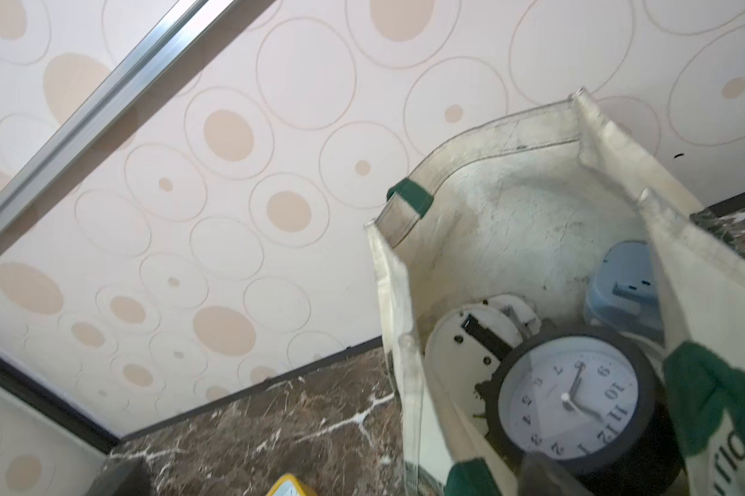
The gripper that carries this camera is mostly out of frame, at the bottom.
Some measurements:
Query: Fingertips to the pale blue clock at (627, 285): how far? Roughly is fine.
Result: 33 cm
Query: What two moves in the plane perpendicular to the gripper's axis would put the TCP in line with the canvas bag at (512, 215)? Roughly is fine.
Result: Right: 19 cm and down: 7 cm
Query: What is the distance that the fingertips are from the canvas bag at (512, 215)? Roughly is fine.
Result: 39 cm
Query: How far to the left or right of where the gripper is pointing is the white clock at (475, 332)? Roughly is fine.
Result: Right: 12 cm
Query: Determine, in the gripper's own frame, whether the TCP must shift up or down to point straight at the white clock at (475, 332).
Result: Down
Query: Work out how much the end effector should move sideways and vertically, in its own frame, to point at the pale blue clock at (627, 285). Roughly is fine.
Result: Right: 24 cm and down: 8 cm
